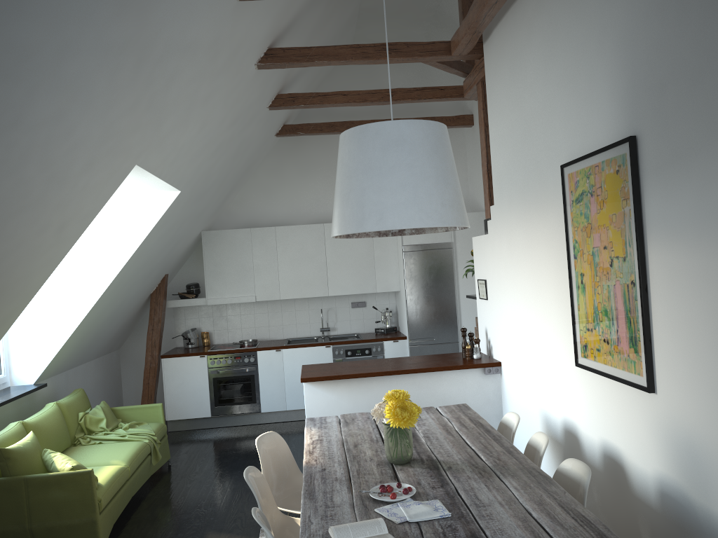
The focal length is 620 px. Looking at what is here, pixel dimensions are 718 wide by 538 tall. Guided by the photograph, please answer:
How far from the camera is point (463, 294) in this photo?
24.8 ft

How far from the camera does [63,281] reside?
554 cm

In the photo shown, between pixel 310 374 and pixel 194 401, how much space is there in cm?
265

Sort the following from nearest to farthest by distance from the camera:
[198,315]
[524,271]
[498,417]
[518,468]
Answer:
1. [518,468]
2. [524,271]
3. [498,417]
4. [198,315]

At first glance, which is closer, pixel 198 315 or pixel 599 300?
pixel 599 300

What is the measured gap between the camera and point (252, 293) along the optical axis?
7.65 m

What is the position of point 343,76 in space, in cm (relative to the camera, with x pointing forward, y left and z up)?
(820, 21, 255)

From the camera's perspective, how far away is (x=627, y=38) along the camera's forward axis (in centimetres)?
287

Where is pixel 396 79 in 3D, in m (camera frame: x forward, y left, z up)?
(8.25, -0.50, 2.52)

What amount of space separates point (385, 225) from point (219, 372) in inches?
198

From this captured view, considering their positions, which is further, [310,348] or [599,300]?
[310,348]

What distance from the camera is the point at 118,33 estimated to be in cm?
288

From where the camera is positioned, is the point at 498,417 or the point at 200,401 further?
the point at 200,401

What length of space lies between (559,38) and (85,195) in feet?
9.75

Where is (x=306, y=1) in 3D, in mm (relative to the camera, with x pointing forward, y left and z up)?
(5155, 439, 2218)

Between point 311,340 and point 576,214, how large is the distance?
513cm

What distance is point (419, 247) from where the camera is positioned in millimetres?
7487

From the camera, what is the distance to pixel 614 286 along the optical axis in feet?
10.2

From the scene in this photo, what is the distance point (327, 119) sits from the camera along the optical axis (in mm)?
8186

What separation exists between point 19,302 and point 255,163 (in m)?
4.22

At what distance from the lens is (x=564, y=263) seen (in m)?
3.77

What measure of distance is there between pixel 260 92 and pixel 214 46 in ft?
5.77

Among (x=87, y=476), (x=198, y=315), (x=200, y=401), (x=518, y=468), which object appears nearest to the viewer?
(x=518, y=468)
